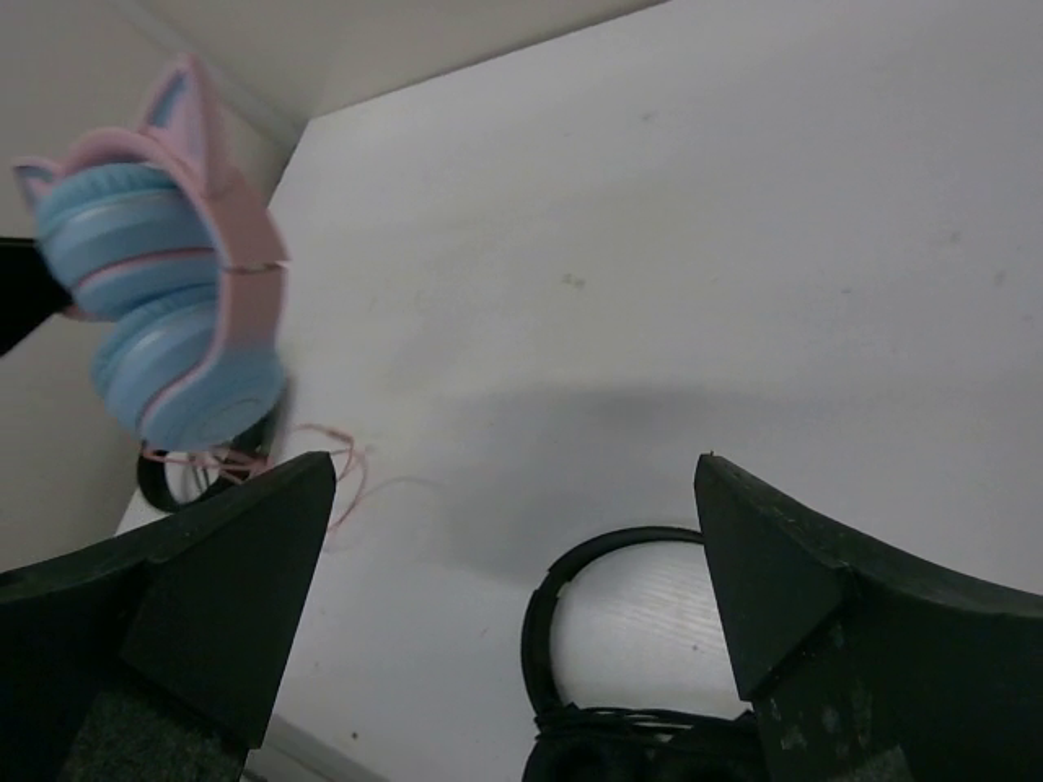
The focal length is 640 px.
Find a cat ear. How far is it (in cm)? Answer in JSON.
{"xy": [183, 109], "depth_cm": 24.6}
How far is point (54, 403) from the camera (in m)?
0.74
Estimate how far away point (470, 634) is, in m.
0.44
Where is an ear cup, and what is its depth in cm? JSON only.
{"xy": [124, 240], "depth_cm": 27.1}
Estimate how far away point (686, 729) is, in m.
0.32
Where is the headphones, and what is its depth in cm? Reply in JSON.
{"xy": [160, 243], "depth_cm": 27.8}
